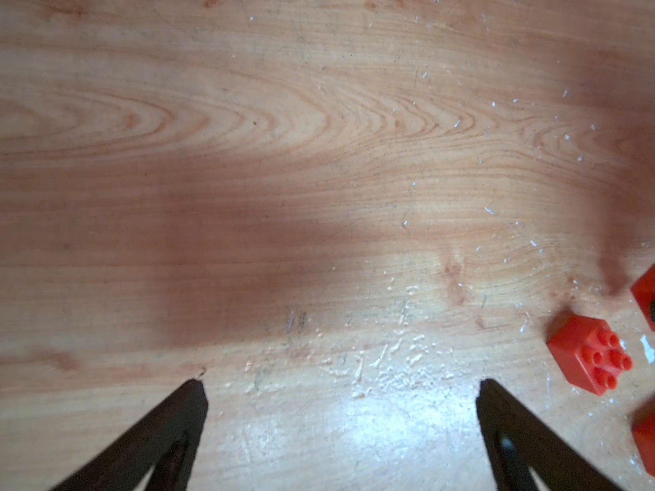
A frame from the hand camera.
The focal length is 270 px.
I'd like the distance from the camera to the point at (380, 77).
approx. 169 mm
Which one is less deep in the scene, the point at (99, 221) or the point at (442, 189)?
the point at (99, 221)
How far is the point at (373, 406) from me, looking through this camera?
approx. 157 mm
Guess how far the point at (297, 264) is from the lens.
approx. 154 mm
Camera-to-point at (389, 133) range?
approx. 168 mm
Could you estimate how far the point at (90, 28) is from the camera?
approx. 144 mm
